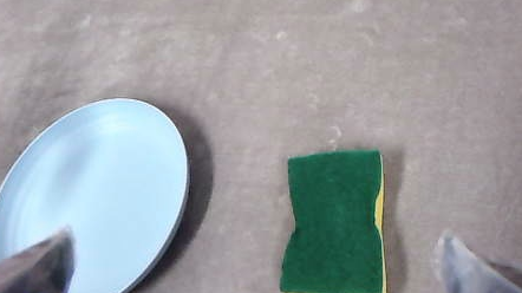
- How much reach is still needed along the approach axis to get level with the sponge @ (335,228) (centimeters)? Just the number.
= 18.8
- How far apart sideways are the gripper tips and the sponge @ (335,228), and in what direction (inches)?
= right: 2.0
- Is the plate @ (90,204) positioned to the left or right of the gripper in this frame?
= left
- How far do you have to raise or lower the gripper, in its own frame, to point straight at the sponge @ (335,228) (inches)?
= down: 4.1
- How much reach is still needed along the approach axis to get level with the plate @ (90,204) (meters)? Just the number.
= 0.300
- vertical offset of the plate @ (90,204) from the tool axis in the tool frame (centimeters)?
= down: 14.6
